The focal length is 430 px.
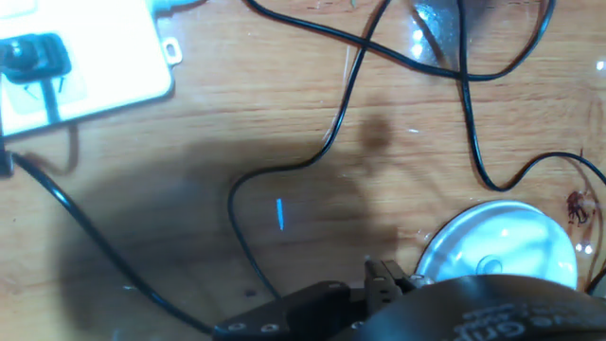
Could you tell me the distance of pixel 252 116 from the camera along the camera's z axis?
10.58 inches

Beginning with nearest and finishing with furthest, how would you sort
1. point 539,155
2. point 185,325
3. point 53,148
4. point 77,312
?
point 53,148 → point 77,312 → point 185,325 → point 539,155

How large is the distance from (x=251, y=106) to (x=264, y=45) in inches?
1.48

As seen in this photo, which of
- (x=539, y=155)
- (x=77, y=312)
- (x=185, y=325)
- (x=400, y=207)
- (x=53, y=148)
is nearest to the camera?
(x=53, y=148)

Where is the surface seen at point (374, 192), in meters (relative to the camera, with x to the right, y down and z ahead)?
(0.047, 0.015, 0.306)

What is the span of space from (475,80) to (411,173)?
0.266ft

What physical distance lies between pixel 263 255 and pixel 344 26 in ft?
0.523

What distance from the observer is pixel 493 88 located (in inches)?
12.53

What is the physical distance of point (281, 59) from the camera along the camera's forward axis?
267mm

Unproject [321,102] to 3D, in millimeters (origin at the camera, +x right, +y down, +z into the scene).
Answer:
(8, -46, 280)

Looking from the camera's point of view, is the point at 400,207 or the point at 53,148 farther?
the point at 400,207

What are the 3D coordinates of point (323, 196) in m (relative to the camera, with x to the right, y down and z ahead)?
(0.010, 0.017, 0.295)

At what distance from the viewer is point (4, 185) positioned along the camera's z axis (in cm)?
23.5

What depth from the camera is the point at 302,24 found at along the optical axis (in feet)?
0.870

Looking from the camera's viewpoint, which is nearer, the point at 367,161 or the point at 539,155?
the point at 367,161

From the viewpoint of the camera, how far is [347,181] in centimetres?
29.8

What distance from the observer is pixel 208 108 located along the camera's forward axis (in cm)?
26.0

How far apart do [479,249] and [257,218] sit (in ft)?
0.538

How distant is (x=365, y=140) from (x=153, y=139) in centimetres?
13.8

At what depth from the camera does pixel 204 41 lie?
0.826 feet

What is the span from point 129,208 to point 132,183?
0.016 meters

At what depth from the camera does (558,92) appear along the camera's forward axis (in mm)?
337

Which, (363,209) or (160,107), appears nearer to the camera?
(160,107)
